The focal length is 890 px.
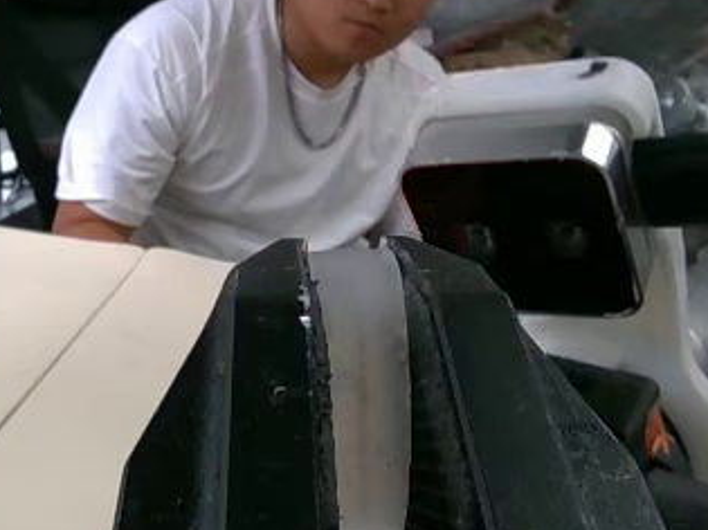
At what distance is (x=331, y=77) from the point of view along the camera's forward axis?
1.054 metres

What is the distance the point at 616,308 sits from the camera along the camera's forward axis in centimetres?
17.6

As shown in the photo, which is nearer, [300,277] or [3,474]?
[300,277]

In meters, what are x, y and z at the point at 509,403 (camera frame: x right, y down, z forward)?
(0.012, 0.011, 0.072)

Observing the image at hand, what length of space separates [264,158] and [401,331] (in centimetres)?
97.5

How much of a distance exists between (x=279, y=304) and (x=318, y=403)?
1.4 cm

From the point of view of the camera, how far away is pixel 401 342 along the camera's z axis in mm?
86

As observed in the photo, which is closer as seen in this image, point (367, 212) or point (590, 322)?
point (590, 322)

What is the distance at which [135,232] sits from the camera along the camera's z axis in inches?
41.40

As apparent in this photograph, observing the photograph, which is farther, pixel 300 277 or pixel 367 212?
pixel 367 212

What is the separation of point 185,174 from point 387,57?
296 mm

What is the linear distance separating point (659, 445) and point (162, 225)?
0.942 metres

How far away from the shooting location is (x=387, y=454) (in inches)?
3.25

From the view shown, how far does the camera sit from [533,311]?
0.185 meters

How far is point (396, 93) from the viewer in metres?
1.111

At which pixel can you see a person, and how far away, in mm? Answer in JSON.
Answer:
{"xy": [282, 88], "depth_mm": 1034}

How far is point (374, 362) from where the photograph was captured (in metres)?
0.085

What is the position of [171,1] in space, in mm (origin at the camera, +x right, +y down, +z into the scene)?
(-212, -309, 999)
